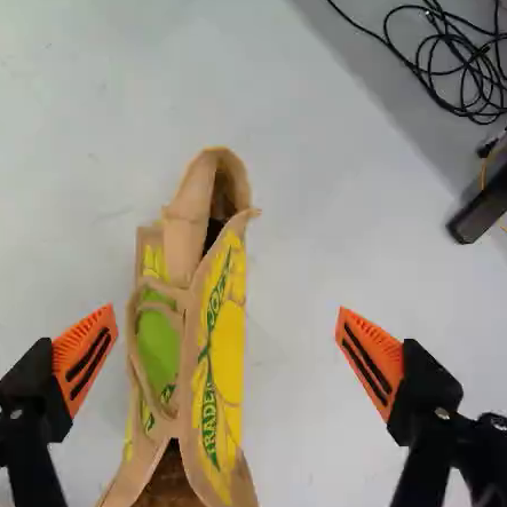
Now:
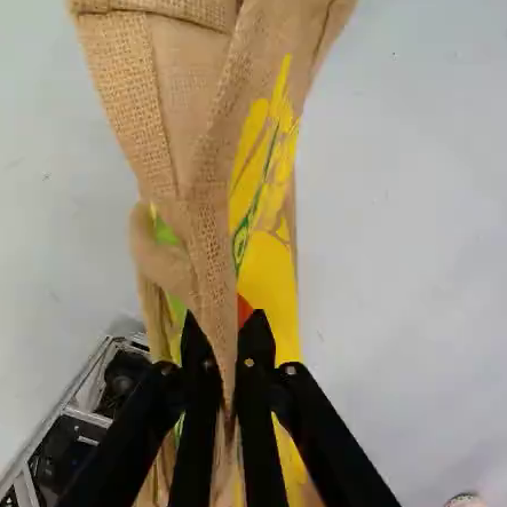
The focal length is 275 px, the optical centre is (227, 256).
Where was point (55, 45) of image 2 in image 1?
[19, 160]
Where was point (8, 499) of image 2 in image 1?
out of view
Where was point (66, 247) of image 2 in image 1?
out of view
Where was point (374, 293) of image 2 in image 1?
[325, 469]
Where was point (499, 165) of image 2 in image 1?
[439, 339]
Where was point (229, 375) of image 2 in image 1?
moved
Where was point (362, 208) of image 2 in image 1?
[313, 368]
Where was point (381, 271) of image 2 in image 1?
[333, 443]
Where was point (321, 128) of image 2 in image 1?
[275, 283]
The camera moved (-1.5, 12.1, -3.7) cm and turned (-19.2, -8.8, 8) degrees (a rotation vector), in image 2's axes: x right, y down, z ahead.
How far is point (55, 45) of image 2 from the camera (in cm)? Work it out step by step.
In image 1: (19, 160)
Lens distortion: too large to triangulate
Depth by eye ≈ 56.3 cm
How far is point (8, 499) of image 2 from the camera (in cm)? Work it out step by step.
In image 1: out of view, so can't triangulate
Depth by eye ≈ 31.4 cm
